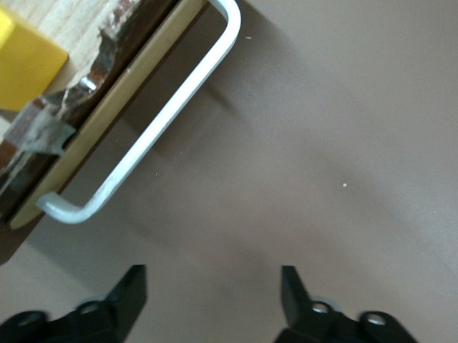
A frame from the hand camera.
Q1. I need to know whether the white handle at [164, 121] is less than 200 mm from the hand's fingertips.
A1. Yes.

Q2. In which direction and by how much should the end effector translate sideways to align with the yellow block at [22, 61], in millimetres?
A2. 105 mm left.

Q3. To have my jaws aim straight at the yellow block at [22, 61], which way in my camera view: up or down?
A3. Up.

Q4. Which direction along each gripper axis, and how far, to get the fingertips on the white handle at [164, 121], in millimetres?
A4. 28 mm left; 93 mm up; 5 mm forward.

